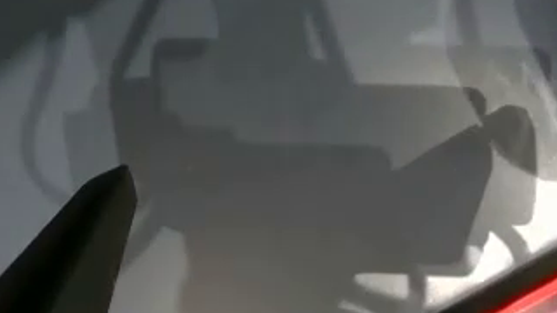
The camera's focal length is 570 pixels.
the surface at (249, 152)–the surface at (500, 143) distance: 0.07 m
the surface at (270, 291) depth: 0.18 m
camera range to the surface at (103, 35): 0.17 m
